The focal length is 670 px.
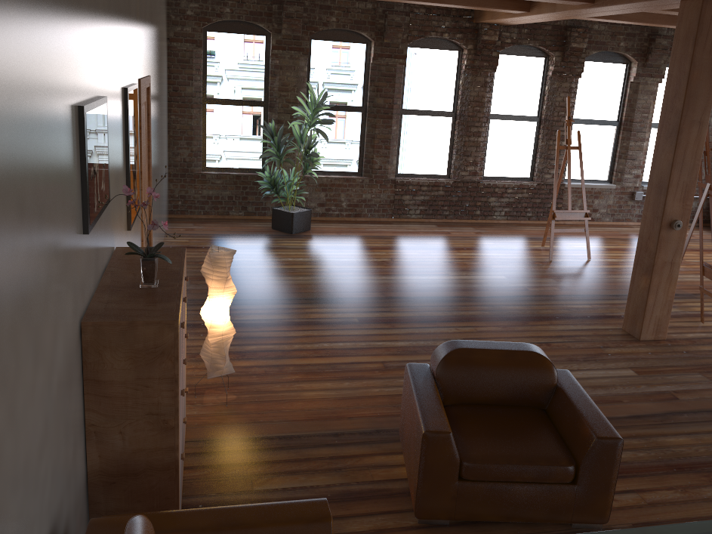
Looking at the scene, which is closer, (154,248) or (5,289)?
(5,289)

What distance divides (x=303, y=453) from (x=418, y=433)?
95cm

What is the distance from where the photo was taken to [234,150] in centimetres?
993

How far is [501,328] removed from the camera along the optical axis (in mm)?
6440

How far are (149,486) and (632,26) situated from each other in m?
10.3

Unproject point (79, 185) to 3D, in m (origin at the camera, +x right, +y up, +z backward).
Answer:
(-1.16, 0.34, -2.81)

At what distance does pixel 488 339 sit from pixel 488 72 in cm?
554

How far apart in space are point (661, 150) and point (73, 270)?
522 centimetres

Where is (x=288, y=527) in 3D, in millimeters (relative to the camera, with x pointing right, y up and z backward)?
(-270, -1035, -2702)

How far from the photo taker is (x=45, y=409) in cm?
226

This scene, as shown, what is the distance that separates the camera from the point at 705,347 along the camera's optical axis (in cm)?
631

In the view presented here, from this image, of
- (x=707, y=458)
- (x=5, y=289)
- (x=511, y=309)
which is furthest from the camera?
(x=511, y=309)

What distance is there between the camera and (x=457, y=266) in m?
8.39

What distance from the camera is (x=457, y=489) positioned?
3537mm

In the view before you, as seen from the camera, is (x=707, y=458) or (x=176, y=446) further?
(x=707, y=458)

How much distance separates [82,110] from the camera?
2.75 meters

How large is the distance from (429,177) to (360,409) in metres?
6.50

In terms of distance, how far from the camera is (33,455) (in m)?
2.11

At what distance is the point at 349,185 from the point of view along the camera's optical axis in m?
10.3

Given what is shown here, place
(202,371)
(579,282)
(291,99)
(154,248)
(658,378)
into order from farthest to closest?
1. (291,99)
2. (579,282)
3. (658,378)
4. (202,371)
5. (154,248)

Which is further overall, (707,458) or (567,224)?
(567,224)

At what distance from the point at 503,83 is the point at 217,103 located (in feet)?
14.7

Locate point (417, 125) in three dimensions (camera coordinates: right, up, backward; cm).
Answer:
(97, 223, -1040)
